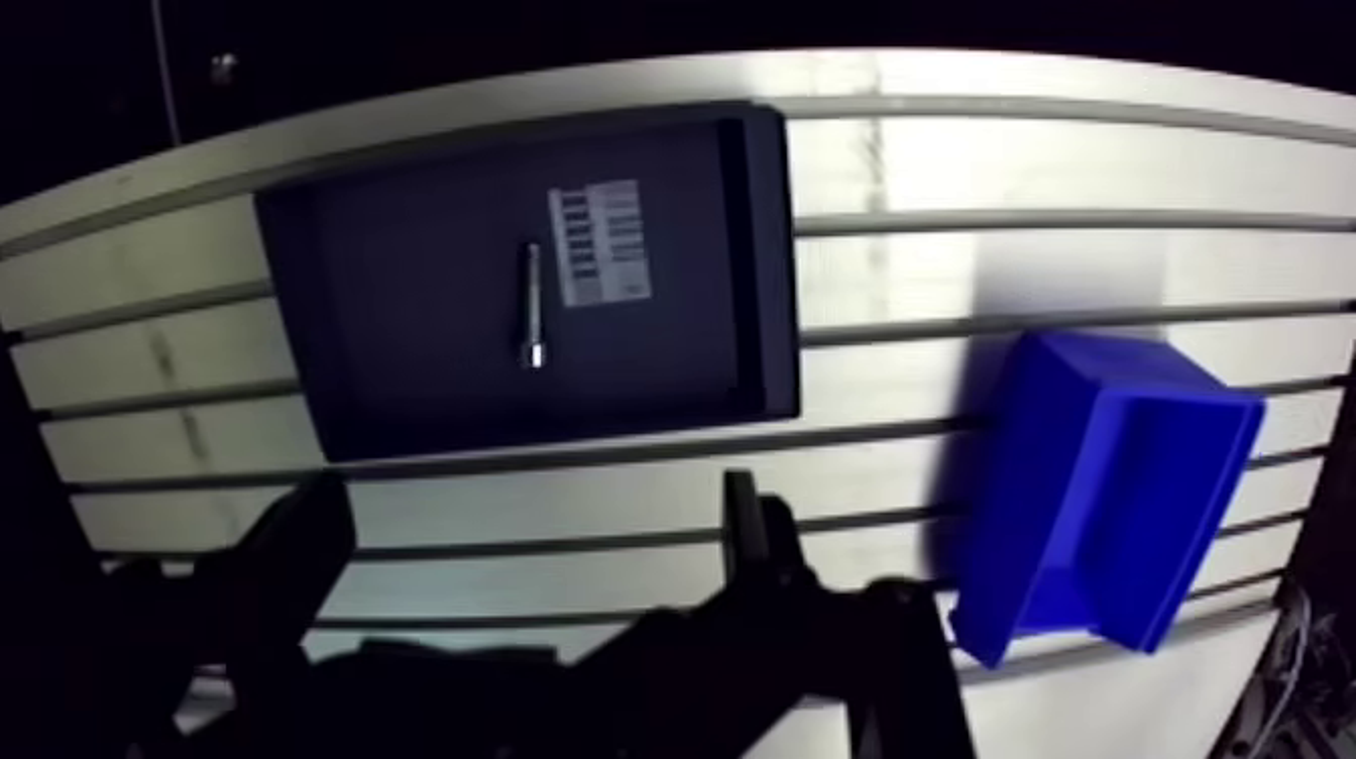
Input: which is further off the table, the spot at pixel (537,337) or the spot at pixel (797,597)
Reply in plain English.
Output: Of the spot at pixel (537,337) and the spot at pixel (797,597), the spot at pixel (797,597) is higher.
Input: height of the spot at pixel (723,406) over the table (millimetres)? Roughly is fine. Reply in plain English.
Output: The spot at pixel (723,406) is 17 millimetres above the table.
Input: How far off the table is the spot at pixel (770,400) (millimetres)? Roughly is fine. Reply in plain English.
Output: The spot at pixel (770,400) is 28 millimetres above the table.
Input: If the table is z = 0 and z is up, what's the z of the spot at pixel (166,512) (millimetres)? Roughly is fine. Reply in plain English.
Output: Measured up from the table, the spot at pixel (166,512) is at 0 millimetres.
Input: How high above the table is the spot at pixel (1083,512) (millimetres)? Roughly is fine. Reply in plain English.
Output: Relative to the table, the height of the spot at pixel (1083,512) is 0 millimetres.
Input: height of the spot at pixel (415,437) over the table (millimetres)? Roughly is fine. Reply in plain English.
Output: The spot at pixel (415,437) is 18 millimetres above the table.
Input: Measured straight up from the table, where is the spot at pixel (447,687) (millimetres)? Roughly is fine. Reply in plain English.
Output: The spot at pixel (447,687) is 241 millimetres above the table.
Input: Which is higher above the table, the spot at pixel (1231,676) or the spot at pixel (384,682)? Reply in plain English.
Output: The one that's higher is the spot at pixel (384,682).
